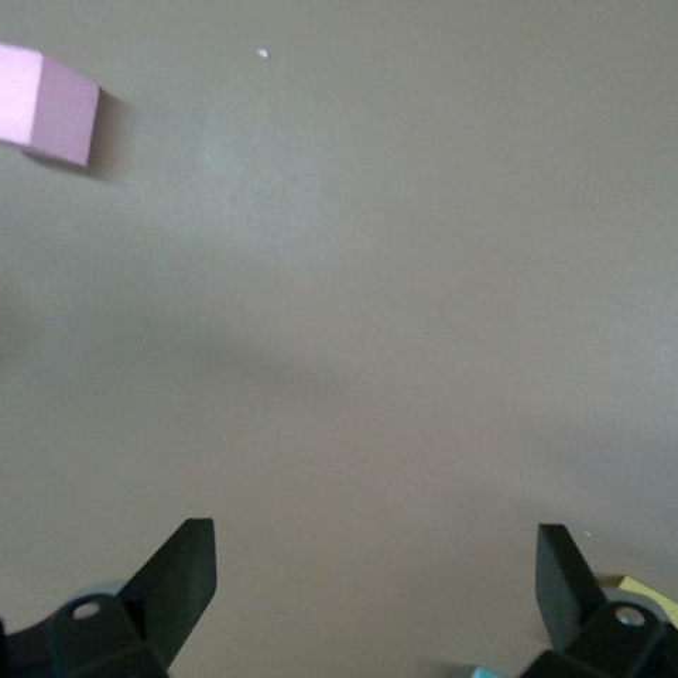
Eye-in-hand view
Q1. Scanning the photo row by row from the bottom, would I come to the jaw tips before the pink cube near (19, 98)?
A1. Yes.

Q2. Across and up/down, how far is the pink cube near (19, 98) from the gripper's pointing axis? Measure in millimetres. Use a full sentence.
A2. To center the pink cube near (19, 98) on the tool axis, the gripper moves 261 mm to the left and 214 mm up.

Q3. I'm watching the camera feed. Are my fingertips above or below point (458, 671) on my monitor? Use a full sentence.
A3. In the photo, the fingertips are above point (458, 671).

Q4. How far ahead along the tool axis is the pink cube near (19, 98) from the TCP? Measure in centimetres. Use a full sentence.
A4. The forward offset of the pink cube near (19, 98) from the gripper's fingertips along the tool axis is 23.0 cm.

